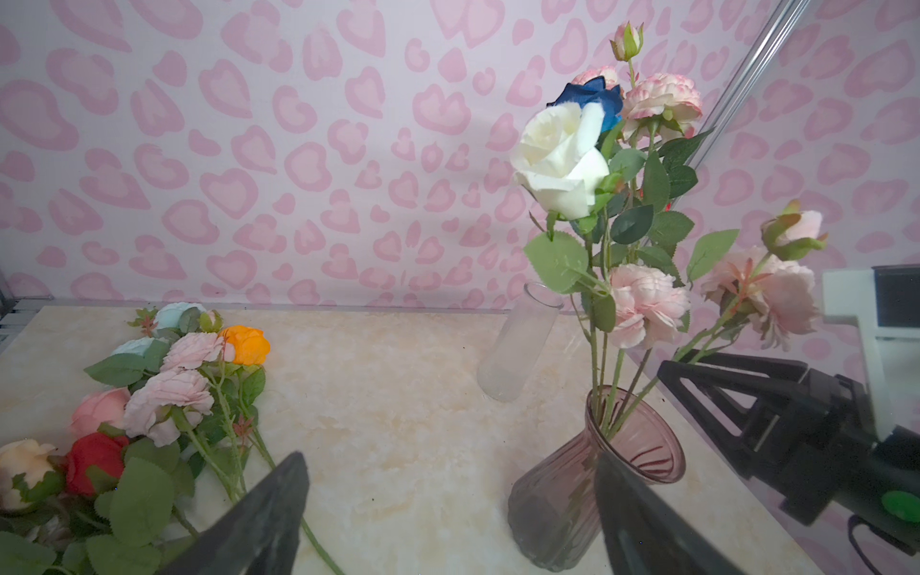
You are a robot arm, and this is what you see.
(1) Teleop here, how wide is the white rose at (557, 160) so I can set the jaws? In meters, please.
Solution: 0.051m
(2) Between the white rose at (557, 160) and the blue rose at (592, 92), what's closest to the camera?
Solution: the white rose
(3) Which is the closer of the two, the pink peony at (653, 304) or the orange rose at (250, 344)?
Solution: the pink peony
